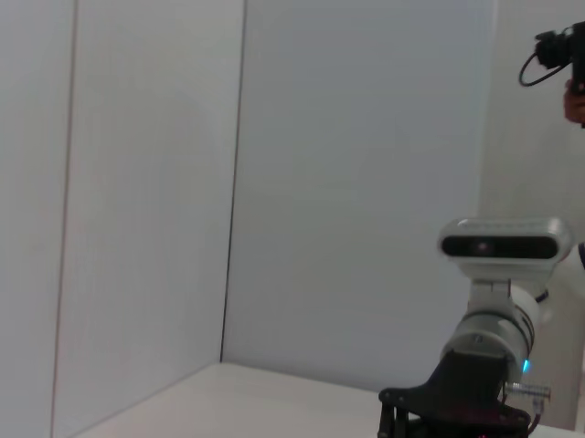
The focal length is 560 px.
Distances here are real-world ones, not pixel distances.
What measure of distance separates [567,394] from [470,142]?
1.23m

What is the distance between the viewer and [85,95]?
585 millimetres

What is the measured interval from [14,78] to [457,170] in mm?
614

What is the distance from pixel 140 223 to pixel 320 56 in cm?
41.5

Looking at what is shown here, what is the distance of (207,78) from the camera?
2.738 ft

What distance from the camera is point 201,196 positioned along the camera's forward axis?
33.39 inches

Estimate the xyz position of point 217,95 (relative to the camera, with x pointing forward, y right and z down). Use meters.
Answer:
(0.871, -0.108, -0.198)

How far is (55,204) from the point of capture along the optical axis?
55.7 cm

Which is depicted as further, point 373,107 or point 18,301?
point 373,107

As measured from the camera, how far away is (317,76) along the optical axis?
2.978 feet

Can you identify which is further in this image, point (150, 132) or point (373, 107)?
point (373, 107)

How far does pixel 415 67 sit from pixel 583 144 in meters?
1.10

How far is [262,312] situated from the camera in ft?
3.09

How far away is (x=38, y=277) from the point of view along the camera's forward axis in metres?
0.55

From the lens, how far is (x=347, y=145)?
0.90 m

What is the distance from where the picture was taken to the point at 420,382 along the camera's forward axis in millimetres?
868

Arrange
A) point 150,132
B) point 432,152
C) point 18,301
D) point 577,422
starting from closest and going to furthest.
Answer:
point 18,301
point 150,132
point 432,152
point 577,422

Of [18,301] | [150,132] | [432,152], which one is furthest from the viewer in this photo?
[432,152]

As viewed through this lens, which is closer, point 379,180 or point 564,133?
point 379,180

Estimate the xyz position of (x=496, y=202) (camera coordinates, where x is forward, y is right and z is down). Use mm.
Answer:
(1778, 667, -63)

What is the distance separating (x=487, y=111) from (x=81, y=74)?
0.58 meters

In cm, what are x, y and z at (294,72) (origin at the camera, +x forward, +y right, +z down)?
(91.8, 1.4, -24.6)

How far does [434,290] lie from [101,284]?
19.41 inches
